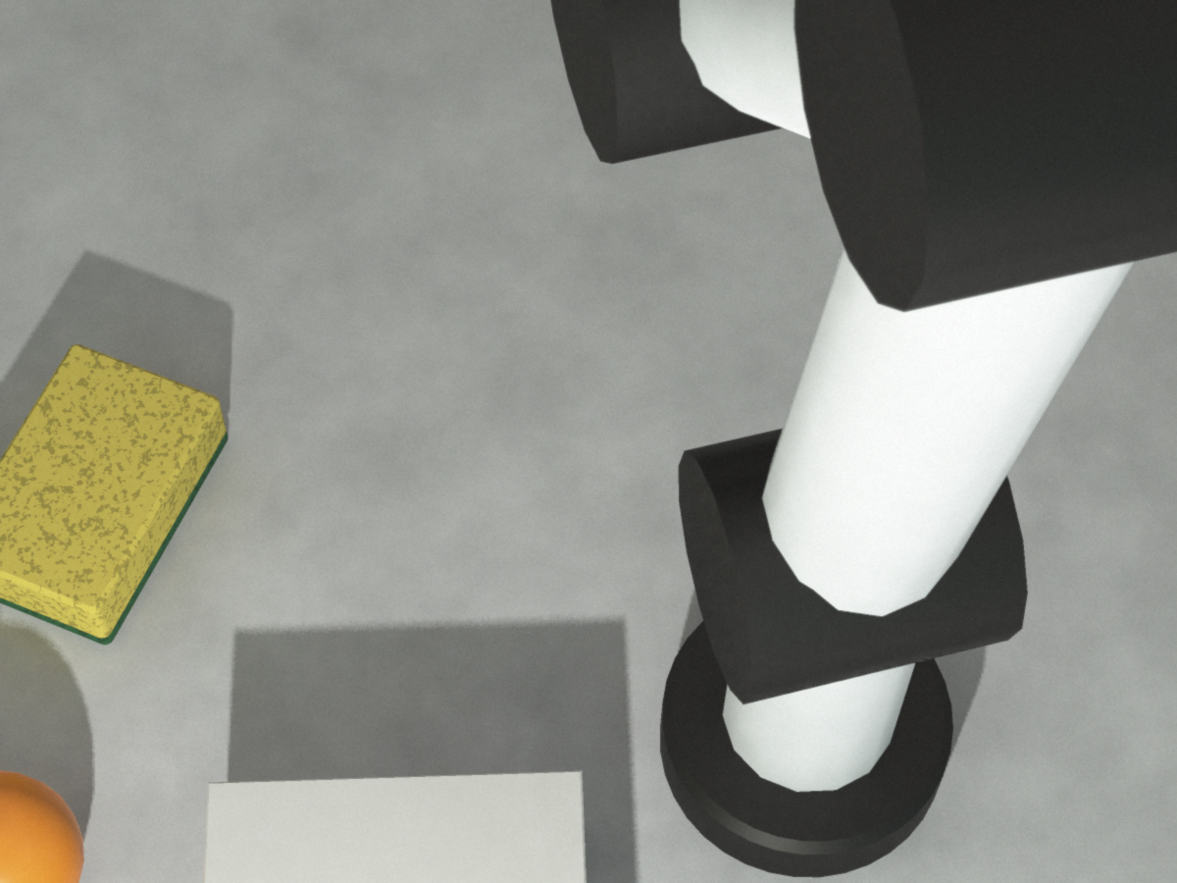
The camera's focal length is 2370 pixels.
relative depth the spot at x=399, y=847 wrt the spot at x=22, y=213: -21 cm
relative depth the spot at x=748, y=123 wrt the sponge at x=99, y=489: -32 cm
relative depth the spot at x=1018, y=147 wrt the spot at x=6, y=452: -53 cm
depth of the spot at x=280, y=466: 104 cm
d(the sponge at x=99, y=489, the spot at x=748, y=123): 42 cm
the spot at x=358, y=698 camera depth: 99 cm
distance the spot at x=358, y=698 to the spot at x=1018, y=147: 57 cm
